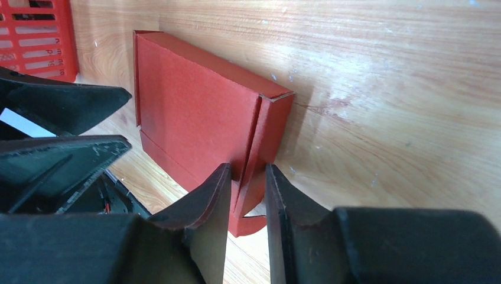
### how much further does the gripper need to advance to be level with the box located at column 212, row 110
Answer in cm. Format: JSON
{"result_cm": 2.3}

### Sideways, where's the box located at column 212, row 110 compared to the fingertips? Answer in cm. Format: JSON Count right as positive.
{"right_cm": -1.4}

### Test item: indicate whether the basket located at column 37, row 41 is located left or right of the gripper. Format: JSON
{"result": "left"}

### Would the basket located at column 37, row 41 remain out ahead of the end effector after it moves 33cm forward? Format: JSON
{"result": false}

